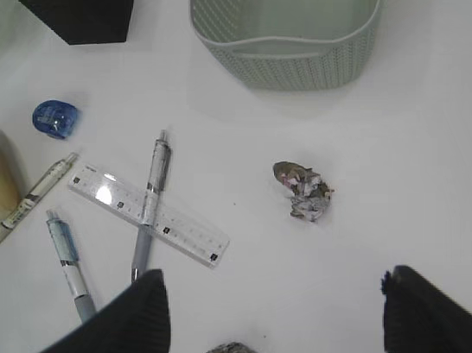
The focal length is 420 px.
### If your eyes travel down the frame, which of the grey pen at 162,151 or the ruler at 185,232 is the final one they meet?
the ruler

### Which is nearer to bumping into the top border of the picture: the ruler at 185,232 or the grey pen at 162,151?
the grey pen

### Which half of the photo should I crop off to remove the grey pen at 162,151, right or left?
left

